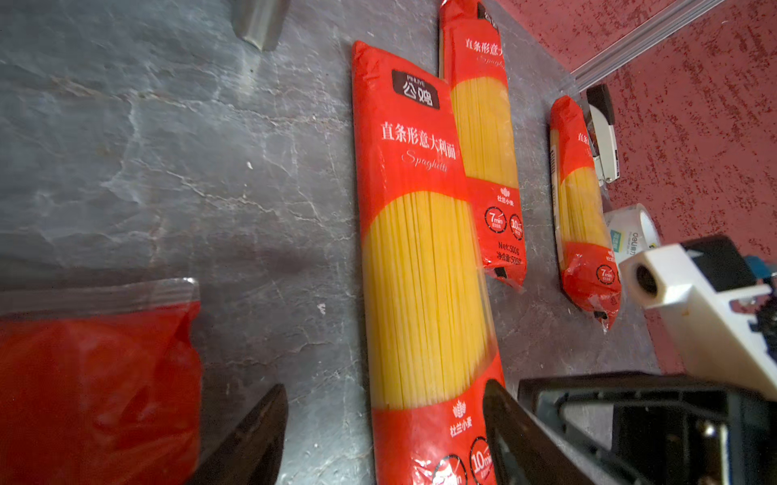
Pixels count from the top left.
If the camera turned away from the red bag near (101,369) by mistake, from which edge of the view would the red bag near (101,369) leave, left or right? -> left
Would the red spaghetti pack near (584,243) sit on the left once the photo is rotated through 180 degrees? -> yes
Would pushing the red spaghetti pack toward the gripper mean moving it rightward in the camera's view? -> no
